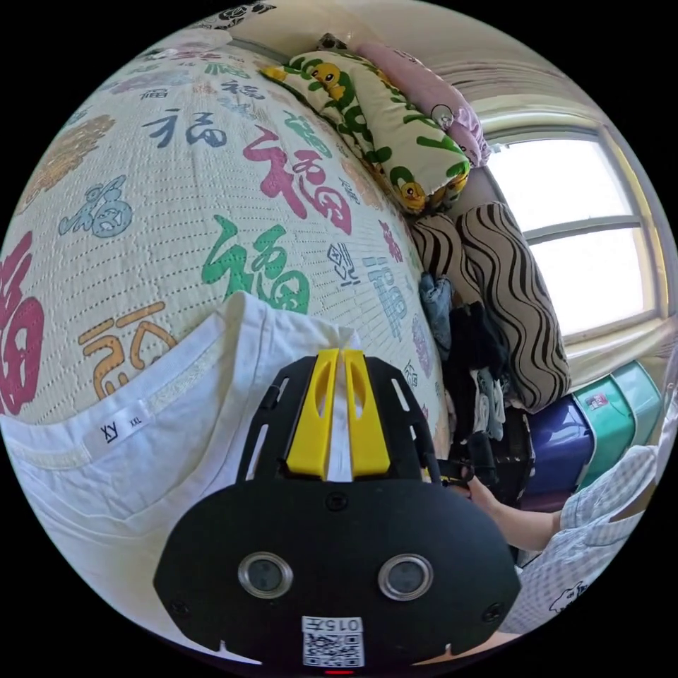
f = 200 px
| depth diff the surface at x=428, y=225 - the surface at x=201, y=226 | 65cm |
| depth diff the surface at x=363, y=325 - the surface at x=272, y=246 | 11cm |
| depth diff the surface at x=441, y=276 - the surface at x=421, y=337 | 22cm |
